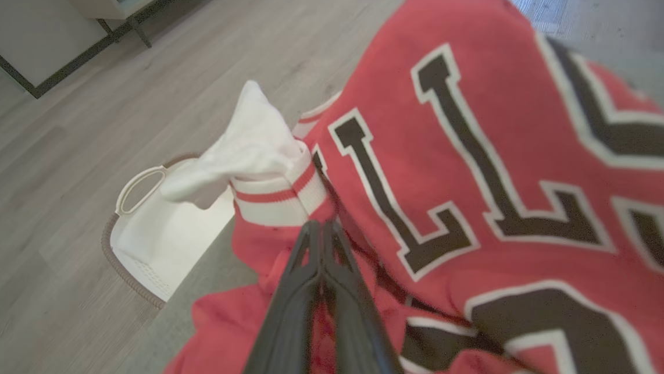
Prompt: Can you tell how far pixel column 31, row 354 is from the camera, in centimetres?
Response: 51.5 cm

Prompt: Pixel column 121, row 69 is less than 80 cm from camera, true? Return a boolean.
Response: false

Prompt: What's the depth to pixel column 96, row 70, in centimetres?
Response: 128.4 cm

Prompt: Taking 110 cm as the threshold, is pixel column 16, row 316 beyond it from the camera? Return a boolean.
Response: false

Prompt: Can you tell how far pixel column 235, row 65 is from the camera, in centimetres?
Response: 103.1 cm

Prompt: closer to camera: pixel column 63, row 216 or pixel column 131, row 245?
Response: pixel column 131, row 245

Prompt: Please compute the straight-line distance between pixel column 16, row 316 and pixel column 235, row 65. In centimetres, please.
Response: 94.8 cm

